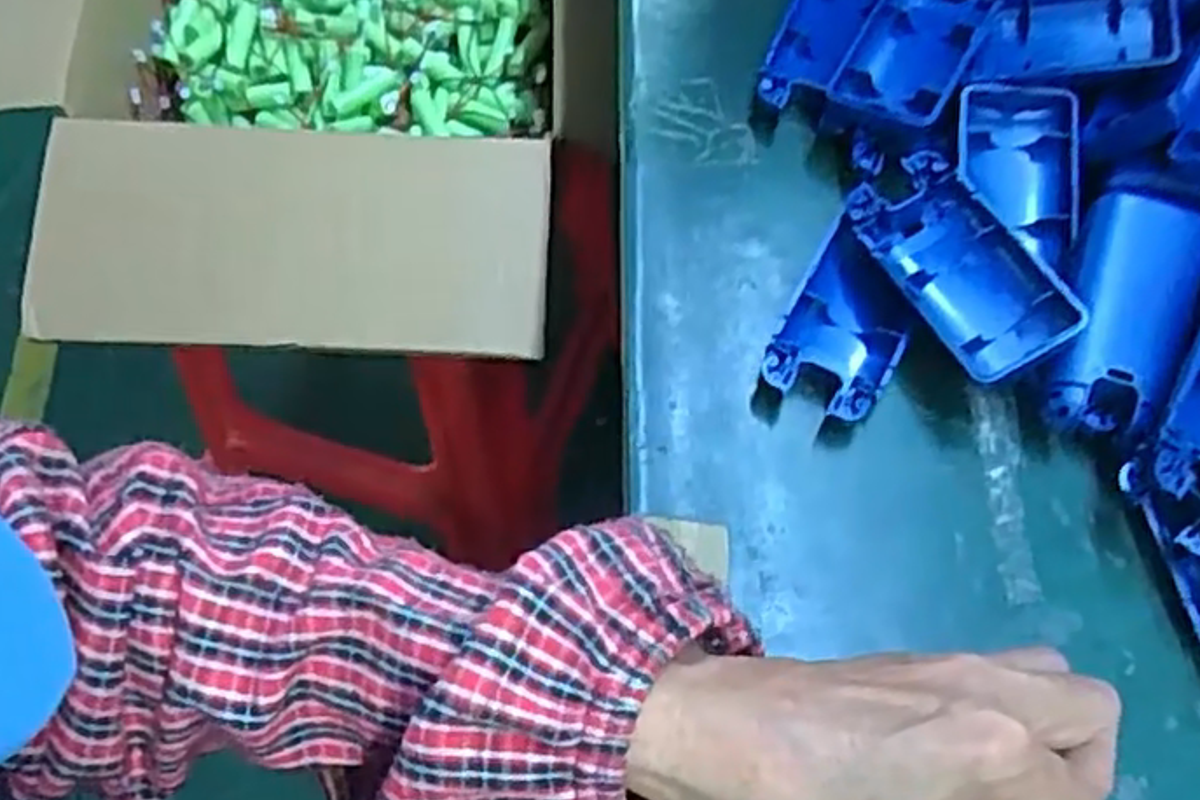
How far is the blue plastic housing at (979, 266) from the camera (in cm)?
37.6
